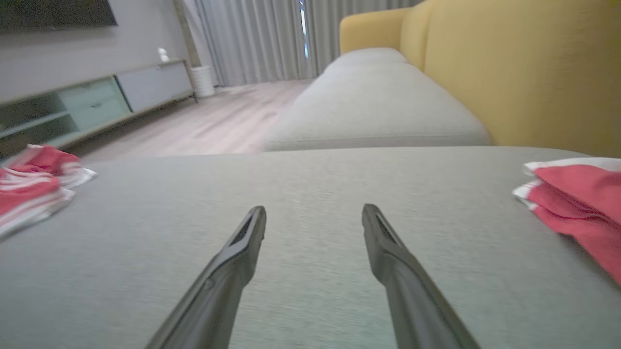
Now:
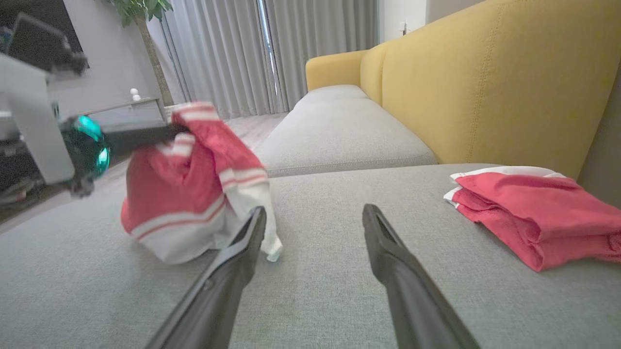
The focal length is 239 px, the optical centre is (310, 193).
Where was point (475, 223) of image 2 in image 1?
[561, 235]
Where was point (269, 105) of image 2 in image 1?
[298, 69]
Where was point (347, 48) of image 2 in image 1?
[388, 5]
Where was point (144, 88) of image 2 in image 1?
[172, 49]
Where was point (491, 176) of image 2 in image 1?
[587, 171]
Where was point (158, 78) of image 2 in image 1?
[186, 38]
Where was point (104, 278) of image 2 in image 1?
[93, 260]
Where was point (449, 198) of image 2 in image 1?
[521, 196]
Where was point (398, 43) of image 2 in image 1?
[450, 0]
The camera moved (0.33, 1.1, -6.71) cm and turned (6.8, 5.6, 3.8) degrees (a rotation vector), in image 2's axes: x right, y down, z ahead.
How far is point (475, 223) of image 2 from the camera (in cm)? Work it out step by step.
Match in image 1: (561, 235)
Lens distortion: too large to triangulate
Depth ≈ 28.3 cm
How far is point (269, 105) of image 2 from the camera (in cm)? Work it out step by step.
Match in image 1: (298, 69)
Lens distortion: small
Corrected for the turn = (298, 69) rotated by (-6.8, -5.6, -3.8) degrees = (269, 104)
Parallax in y = 104 − 105 = -1 px, too small to triangulate
Depth ≈ 373.6 cm
